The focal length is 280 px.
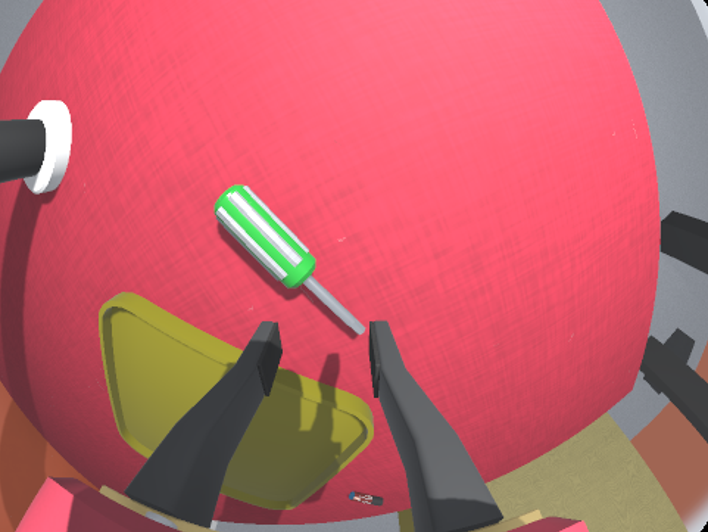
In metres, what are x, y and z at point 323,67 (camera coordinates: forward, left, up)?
(0.133, 0.018, 0.117)

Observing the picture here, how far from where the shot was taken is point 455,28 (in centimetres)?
12.2

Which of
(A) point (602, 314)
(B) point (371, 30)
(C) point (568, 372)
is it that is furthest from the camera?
(C) point (568, 372)

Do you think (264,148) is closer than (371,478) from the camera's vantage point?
Yes

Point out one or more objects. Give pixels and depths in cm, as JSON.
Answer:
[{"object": "tray", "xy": [180, 376], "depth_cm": 20.6}, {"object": "screwdriver", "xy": [274, 245], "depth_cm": 14.5}, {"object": "battery", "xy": [365, 498], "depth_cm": 27.8}]

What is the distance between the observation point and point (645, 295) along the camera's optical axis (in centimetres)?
19.6

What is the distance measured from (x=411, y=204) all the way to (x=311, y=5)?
0.147 metres

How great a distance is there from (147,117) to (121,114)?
0.101ft

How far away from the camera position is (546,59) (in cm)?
12.5

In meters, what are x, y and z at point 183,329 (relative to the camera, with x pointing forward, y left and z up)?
(0.181, 0.131, -0.049)

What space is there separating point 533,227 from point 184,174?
24.4cm

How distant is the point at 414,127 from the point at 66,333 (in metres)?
0.425

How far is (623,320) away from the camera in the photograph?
205mm

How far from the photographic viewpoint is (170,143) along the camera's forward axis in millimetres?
143

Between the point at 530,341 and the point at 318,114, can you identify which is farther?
the point at 530,341

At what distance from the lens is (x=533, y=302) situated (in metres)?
0.190

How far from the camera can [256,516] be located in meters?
0.342

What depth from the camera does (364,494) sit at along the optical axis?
28.4 centimetres
